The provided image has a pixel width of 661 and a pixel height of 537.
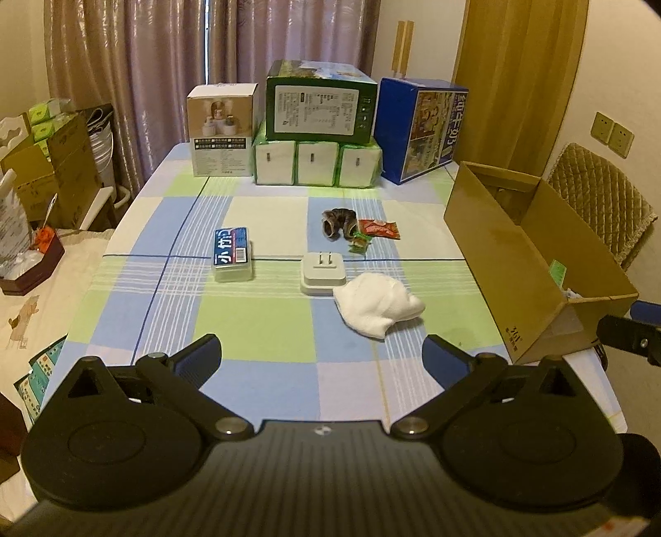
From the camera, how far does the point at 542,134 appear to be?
815mm

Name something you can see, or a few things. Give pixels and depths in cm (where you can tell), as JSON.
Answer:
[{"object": "quilted chair", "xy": [599, 194]}, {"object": "table", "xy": [265, 331], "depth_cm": 36.5}]

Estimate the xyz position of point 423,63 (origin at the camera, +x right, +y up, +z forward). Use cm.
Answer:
(33.5, 66.1, 83.2)

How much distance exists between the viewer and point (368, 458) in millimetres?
50

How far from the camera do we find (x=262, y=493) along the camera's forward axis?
41mm

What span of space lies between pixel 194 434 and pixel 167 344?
1.067ft

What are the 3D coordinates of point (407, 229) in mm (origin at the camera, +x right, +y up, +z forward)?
(155, 61, 548)

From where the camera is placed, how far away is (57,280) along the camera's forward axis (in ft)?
2.274

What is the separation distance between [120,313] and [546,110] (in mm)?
1255

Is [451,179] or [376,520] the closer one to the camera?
[376,520]

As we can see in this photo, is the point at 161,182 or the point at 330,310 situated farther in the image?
the point at 161,182

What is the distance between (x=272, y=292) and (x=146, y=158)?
5.016 feet

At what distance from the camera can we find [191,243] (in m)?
0.468

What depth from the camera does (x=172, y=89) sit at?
126.7 cm

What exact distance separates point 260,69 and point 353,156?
1.093 meters

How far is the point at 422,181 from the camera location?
694mm

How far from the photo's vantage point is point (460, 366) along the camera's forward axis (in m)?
0.099

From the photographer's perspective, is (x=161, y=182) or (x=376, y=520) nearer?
(x=376, y=520)
